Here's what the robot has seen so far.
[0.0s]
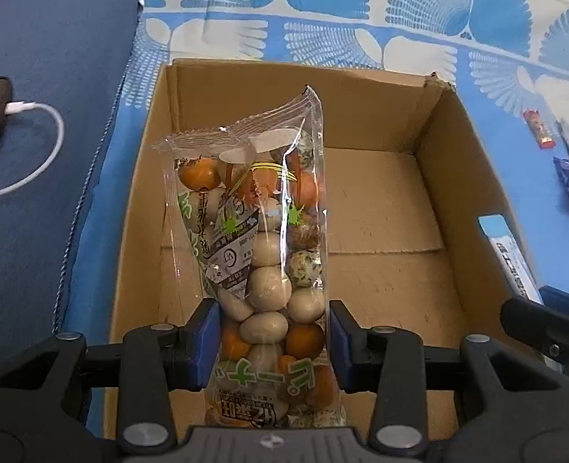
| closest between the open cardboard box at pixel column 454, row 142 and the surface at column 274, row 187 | The surface at column 274, row 187. |
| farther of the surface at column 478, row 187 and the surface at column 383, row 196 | The surface at column 383, row 196. |
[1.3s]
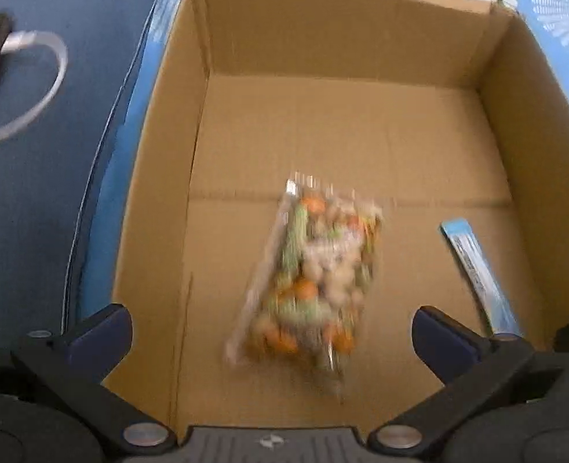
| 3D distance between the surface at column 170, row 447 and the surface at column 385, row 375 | 8.8 inches. |
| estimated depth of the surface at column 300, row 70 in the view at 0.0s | 14.4 inches. |
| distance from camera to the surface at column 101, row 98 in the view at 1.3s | 12.4 inches. |
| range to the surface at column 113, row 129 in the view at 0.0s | 17.9 inches. |
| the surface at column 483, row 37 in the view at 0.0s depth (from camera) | 22.4 inches. |
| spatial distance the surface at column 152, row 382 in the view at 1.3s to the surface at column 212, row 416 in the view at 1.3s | 2.0 inches. |
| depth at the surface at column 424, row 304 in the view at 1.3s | 11.0 inches. |
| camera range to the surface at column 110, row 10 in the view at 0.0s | 16.7 inches. |
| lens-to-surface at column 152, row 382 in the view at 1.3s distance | 8.5 inches. |
